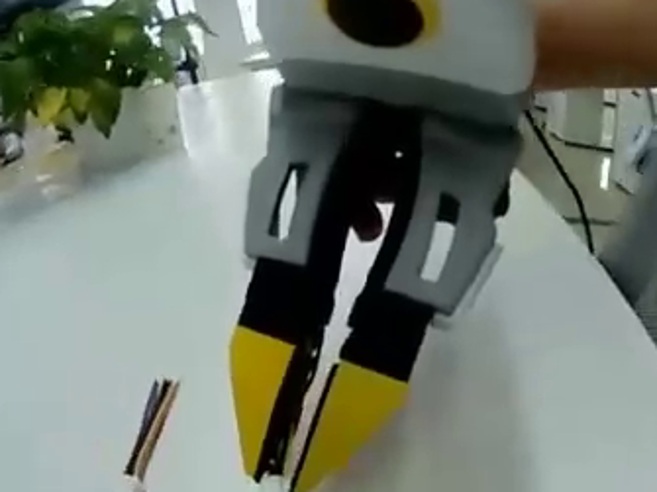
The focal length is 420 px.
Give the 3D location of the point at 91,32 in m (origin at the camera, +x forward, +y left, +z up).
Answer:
(0.496, 0.337, 0.348)

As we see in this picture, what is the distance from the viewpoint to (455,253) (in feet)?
0.388

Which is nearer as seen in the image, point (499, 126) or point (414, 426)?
point (499, 126)

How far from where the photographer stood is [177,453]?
0.161 metres

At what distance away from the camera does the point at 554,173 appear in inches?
98.59

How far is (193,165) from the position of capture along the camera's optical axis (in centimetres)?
54.0

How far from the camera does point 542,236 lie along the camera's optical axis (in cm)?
30.4

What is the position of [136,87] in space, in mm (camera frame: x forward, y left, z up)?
(585, 295, 271)

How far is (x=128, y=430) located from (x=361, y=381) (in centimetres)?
13.4

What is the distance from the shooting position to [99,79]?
0.521 m

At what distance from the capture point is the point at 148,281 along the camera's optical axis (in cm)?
29.4

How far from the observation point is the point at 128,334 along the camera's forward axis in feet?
0.789

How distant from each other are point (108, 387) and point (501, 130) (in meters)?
0.227

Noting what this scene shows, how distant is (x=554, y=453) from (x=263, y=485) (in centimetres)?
12.6

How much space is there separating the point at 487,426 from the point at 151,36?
0.670m

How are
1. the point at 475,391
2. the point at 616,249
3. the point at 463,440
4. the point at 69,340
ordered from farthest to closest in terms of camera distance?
the point at 616,249
the point at 69,340
the point at 475,391
the point at 463,440

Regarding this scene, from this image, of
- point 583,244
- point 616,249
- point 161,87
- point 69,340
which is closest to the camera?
point 69,340

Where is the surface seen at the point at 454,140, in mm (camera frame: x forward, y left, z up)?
(125, -40, 34)

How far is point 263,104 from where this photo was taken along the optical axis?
0.884m

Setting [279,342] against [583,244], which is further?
[583,244]

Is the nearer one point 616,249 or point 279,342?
point 279,342

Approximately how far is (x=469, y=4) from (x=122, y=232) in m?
0.385

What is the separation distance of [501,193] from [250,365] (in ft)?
0.311
